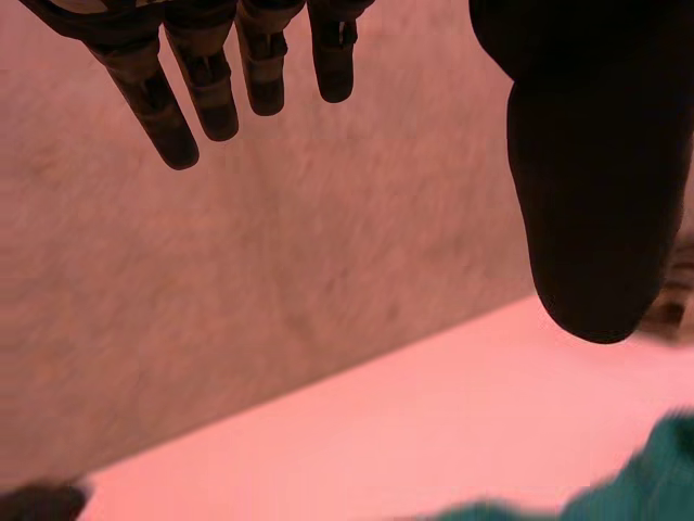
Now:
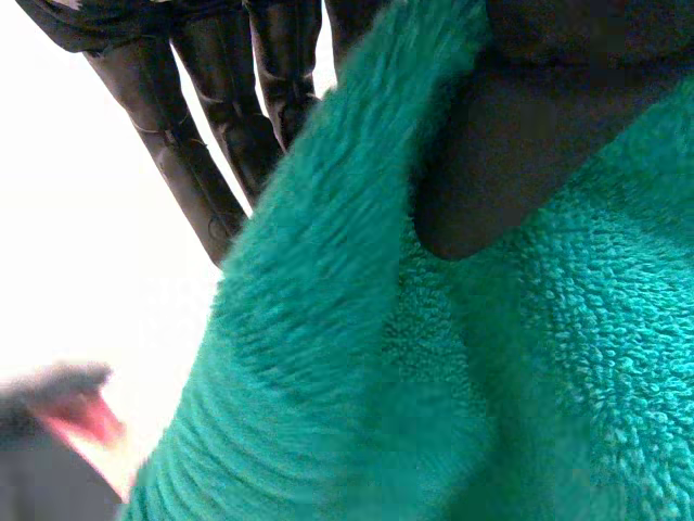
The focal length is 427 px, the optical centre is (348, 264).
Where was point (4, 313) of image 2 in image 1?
out of view
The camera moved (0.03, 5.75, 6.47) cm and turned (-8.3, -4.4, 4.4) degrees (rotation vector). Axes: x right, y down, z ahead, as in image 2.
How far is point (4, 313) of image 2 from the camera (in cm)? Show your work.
Same point in image 1: out of view, so can't triangulate
Depth by eye ≈ 49.1 cm
